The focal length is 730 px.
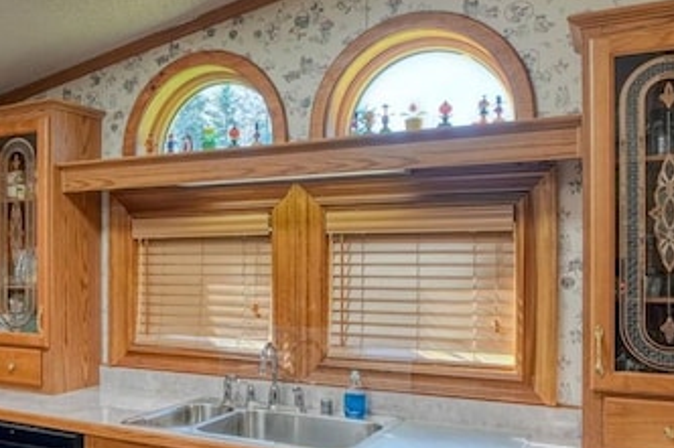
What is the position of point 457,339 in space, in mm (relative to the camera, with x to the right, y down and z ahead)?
(420, 414, 2722)

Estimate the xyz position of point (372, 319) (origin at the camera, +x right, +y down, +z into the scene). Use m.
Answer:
(0.13, 0.36, 2.83)

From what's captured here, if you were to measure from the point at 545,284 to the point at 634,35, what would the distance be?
831 millimetres

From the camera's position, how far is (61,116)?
10.1 ft

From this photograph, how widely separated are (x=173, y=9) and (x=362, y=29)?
2.55ft

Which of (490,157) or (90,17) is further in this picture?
(90,17)

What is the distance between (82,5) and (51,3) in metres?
0.12

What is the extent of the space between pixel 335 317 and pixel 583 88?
1.22 m

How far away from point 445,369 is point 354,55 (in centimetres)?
121

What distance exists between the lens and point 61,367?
3.05 meters

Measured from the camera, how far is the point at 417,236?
109 inches

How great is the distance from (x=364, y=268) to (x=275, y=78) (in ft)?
2.81

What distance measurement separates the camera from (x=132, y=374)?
3181 millimetres

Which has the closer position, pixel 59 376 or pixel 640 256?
pixel 640 256

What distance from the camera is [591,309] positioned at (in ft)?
7.25

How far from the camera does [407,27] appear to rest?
109 inches

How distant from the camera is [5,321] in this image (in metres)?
3.17

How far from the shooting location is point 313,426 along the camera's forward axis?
278cm

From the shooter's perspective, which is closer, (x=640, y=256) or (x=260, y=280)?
(x=640, y=256)

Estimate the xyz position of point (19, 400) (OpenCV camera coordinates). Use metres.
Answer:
(-1.32, 0.74, 2.90)

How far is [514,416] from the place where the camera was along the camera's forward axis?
2592mm
